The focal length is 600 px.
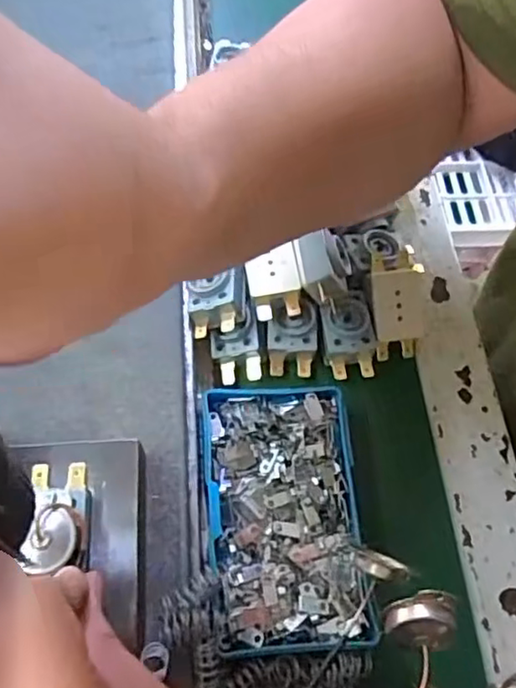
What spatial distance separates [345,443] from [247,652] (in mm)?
101

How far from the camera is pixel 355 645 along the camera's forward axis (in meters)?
0.258

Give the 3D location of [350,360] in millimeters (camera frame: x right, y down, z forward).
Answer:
(51, 9, 335)

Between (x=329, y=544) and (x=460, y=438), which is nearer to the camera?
(x=329, y=544)

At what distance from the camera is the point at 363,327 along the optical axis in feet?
1.064

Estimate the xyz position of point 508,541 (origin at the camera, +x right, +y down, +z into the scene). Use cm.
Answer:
(12.1, 9.5, 30.2)

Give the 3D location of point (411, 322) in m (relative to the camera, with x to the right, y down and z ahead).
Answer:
(0.086, -0.013, 0.340)

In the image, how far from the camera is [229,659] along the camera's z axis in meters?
0.251

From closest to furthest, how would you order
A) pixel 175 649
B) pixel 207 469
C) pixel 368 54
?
pixel 368 54
pixel 175 649
pixel 207 469

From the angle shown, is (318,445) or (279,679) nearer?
(279,679)

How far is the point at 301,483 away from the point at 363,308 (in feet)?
0.327

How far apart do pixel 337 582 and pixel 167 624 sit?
78 mm

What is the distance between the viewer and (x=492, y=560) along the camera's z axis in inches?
11.69

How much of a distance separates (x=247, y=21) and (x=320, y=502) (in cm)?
73.3

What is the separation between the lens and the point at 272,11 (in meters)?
0.801

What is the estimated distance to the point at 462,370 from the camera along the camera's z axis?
0.338 m

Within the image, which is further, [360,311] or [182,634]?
[360,311]

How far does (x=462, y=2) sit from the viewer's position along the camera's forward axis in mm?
231

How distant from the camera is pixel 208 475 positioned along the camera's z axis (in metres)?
0.281

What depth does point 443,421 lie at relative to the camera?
0.325m

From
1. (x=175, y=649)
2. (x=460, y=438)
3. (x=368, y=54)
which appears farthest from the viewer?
(x=460, y=438)

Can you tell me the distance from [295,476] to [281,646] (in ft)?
0.236

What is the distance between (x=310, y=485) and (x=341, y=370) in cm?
6.8
